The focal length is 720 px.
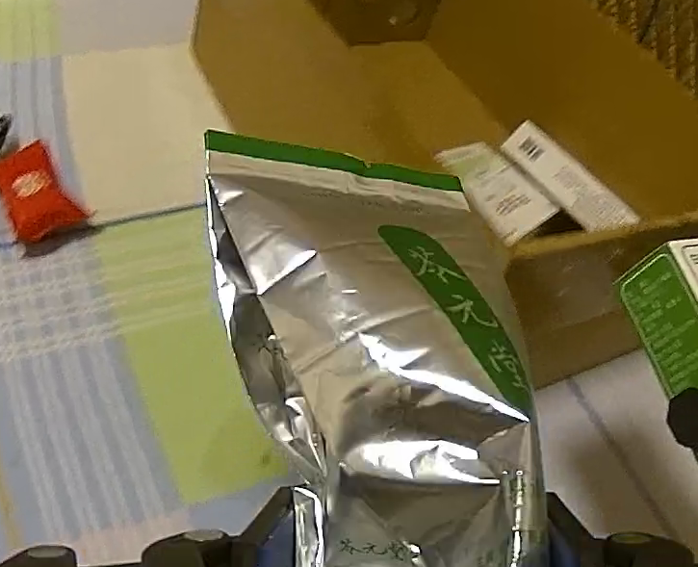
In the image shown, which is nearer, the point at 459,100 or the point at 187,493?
the point at 187,493

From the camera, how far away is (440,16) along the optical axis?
575mm

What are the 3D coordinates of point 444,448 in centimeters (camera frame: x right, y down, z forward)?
(1.7, 3.0, 12.7)

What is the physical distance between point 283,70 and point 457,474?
11.57 inches

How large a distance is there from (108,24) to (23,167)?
19.6 centimetres

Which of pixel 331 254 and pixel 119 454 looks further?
pixel 119 454

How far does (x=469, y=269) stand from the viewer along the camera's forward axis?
0.157 meters

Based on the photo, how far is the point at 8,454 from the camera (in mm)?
285

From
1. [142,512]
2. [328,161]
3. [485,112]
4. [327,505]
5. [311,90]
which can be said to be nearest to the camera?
[327,505]

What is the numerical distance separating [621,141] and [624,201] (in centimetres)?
4.0

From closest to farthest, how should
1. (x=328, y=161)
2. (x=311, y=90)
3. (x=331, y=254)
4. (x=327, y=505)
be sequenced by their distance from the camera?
(x=327, y=505) → (x=331, y=254) → (x=328, y=161) → (x=311, y=90)

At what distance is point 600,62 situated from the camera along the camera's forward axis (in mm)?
442

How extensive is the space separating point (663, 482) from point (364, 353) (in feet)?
0.961

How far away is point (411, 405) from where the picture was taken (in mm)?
130

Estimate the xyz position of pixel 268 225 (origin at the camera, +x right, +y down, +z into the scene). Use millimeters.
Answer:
(-17, -12, 151)

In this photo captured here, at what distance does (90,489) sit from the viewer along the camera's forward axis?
286mm

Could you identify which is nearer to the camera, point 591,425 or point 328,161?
point 328,161

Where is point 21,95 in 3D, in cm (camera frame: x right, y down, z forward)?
(-22.2, -12.8, 43.8)

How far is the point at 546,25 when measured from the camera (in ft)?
1.563

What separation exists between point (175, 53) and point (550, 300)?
35.3cm

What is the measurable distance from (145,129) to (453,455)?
37.6cm

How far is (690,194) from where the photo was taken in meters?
0.401

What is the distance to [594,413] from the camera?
0.377 metres
